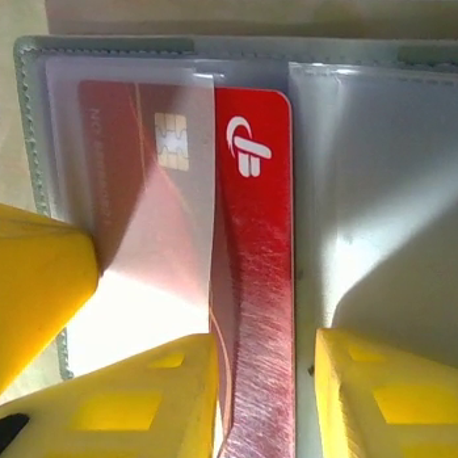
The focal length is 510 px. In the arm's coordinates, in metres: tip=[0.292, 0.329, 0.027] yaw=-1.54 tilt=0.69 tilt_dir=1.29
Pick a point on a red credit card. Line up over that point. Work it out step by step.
Red credit card: at (253, 235)
Spot straight below the gripper: (279, 345)
Offset right in the image ≈ -0.004 m
Offset up in the image ≈ 0.021 m
Image right, in the arm's axes = (cos(yaw), sin(yaw)) = (cos(-1.54), sin(-1.54)) = (0.031, -1.000)
Image up, in the arm's axes = (-sin(yaw), cos(yaw)) = (1.000, 0.031)
Move = offset right * image right + offset up * image up = -0.004 * (0.031, -1.000) + 0.021 * (1.000, 0.031) = (0.021, 0.005) m
Goal = tip + move = (0.292, 0.329) + (0.021, 0.005) = (0.313, 0.334) m
Length of the move = sqrt(0.021^2 + 0.005^2) = 0.022 m
Lined up before the move (within 0.02 m)? 0.022 >= 0.02, so no
